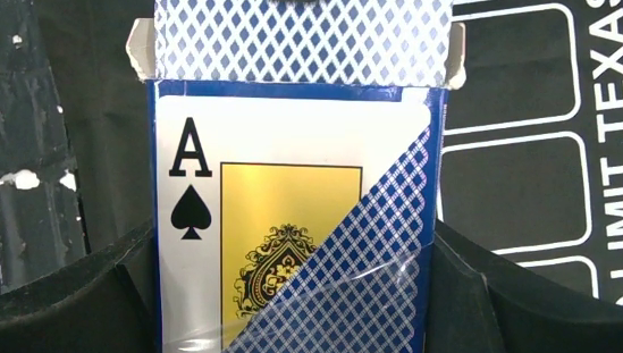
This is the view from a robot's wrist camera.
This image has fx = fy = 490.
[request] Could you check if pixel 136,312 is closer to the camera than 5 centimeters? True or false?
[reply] False.
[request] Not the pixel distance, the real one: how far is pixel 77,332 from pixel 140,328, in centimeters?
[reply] 3.3 centimeters
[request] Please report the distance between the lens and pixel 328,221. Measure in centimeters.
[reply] Approximately 11.0 centimeters.
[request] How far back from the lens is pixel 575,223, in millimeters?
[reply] The camera is 311 millimeters from pixel 575,223.
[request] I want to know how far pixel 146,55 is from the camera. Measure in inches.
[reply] The depth is 4.1 inches.
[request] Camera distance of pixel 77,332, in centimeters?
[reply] I'd say 8.2 centimeters.
